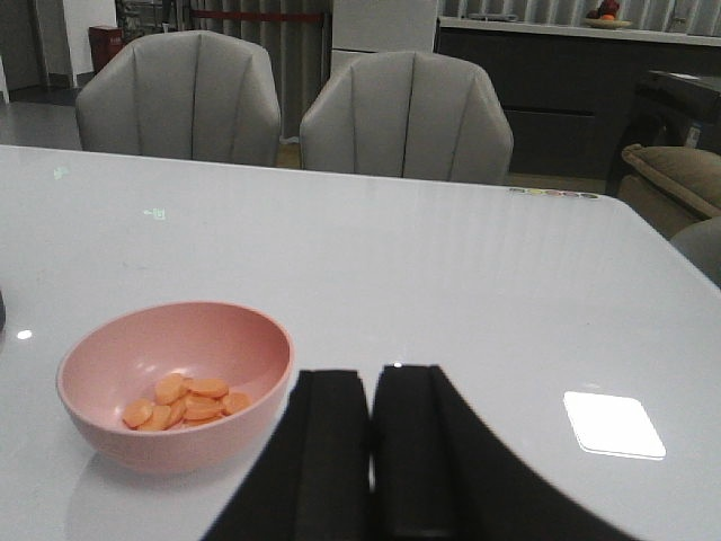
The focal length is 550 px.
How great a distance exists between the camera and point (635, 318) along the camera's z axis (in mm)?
558

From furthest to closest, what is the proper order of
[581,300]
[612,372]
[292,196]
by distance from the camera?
[292,196] > [581,300] > [612,372]

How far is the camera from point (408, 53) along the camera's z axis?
4.413ft

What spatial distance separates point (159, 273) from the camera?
1.847ft

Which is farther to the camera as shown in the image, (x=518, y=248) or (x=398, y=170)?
(x=398, y=170)

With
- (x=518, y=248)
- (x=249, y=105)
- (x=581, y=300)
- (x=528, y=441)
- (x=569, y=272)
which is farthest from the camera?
(x=249, y=105)

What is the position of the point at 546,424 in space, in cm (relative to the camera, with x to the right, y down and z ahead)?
(13.6, 12.0, 40.1)

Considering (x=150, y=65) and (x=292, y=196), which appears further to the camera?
(x=150, y=65)

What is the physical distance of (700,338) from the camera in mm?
532

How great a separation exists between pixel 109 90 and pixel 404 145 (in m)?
0.71

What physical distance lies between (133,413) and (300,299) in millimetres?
207

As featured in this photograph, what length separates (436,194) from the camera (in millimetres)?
879

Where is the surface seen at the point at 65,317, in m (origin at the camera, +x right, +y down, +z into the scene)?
(-0.249, 0.051, 0.478)

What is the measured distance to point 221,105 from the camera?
4.480 ft

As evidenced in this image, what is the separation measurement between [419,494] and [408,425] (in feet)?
0.05

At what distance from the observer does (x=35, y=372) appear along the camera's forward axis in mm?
408

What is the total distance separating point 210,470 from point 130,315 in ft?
0.40

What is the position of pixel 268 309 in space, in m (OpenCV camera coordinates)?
(-0.082, 0.048, 0.515)

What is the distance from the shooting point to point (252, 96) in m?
1.31

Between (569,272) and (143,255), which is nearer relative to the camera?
(143,255)

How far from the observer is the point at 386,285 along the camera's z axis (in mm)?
579

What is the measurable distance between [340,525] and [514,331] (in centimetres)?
46.2

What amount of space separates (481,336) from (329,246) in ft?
0.75
